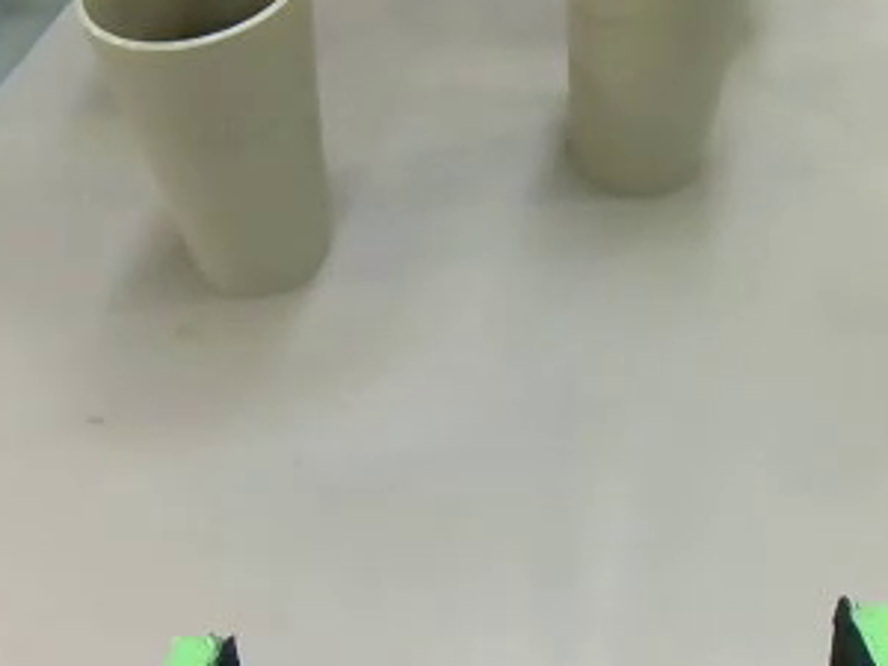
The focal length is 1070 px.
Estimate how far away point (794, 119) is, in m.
0.536
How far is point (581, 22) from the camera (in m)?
0.438
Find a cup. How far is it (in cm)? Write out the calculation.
Position in the image: (193, 1)
Endpoints: (121, 109), (316, 93)
Size in the image = √((316 - 121)² + (109 - 93)²) = 196 px
True size ≈ 7.5 cm
Depth = focal length × true size / size in the image = 1070 × 7.5 / 196 = 40.9 cm
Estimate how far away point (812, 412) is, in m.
0.439
